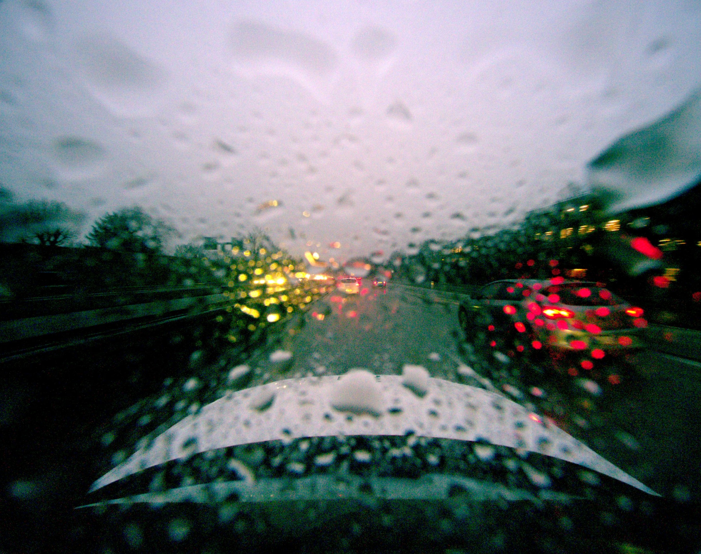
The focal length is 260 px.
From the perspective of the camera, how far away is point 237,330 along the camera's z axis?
7266 millimetres

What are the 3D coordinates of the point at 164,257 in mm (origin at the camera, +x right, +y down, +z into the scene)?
(-29512, -2760, 40479)

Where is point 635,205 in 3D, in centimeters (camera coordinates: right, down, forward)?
(2551, -625, 2392)

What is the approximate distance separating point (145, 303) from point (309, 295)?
54.9 ft

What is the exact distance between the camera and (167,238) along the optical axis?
40903 mm

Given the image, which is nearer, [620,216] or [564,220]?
[620,216]

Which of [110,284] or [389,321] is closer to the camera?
[389,321]

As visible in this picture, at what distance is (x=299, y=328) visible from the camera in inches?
308

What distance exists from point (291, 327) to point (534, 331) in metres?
6.18

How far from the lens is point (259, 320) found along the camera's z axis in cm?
901

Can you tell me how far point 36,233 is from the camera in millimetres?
27024

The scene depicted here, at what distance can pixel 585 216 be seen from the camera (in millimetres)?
27724

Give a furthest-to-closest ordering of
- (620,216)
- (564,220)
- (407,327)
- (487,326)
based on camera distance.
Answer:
(564,220)
(620,216)
(407,327)
(487,326)

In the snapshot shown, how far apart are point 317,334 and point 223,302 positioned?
332 centimetres

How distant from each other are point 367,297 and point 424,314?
28.8ft

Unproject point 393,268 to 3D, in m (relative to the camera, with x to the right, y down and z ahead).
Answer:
(9.20, -1.60, 63.17)

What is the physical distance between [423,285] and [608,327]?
96.3 feet

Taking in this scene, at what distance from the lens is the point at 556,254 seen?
3417 centimetres

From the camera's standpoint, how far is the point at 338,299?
1949 cm

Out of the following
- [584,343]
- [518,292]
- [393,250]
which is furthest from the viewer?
[393,250]

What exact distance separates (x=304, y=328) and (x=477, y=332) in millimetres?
4750

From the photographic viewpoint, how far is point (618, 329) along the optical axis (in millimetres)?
3549

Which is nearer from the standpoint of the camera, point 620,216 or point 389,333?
point 389,333
